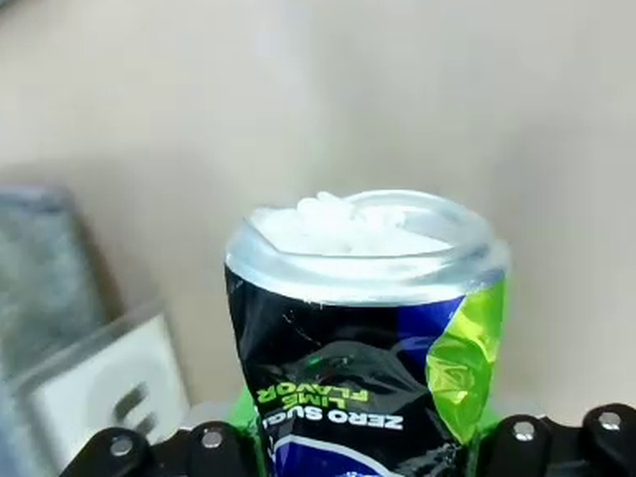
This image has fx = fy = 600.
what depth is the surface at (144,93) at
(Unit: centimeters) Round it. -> 22 cm.
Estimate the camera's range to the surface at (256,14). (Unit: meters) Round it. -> 0.21 m.
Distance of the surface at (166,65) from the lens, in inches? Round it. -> 9 in.
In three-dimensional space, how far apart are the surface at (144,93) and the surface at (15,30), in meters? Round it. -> 0.06 m.
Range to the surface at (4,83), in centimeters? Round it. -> 22 cm.
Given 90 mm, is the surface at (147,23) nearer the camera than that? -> No.
